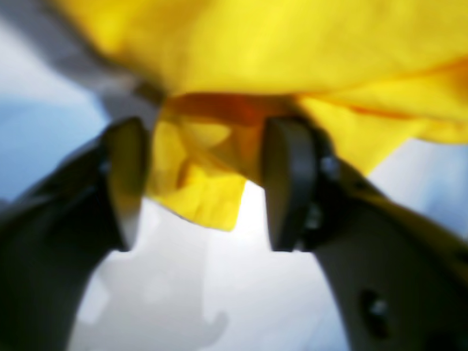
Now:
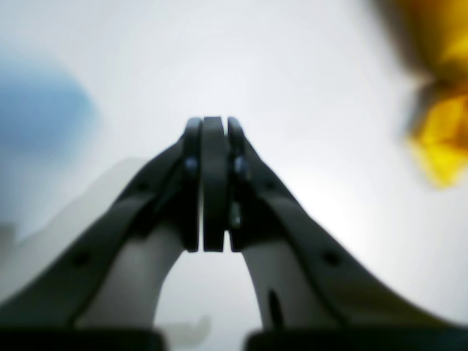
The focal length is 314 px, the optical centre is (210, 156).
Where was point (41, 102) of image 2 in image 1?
out of view
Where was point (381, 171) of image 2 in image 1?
[189, 247]
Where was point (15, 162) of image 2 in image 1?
out of view
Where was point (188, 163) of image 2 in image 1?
on the gripper
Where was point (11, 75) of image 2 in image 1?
out of view
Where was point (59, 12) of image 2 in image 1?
out of view
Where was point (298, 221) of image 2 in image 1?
on the gripper
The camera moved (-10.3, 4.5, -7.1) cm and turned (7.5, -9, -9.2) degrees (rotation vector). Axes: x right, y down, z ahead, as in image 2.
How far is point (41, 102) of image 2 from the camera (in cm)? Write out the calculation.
In image 1: out of view, so can't triangulate
Depth ≈ 14.9 cm
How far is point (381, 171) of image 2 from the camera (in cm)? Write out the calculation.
In image 1: (189, 247)
Lens distortion: small
Without the rotation = (189, 247) rotated by (-7.5, 9, 9.2) degrees = (220, 292)
Disparity in x = 220 - 381 = -161 px
Pixels from centre = 220 - 210 = 10 px
Depth = (focal length · move right - pixels from centre · move ahead) / disparity = (314 · (-10.3) - 10 · (-7.1)) / (-161) = (-3234.2 - (-71)) / (-161) = -3163.2 / (-161) = 19.6 cm
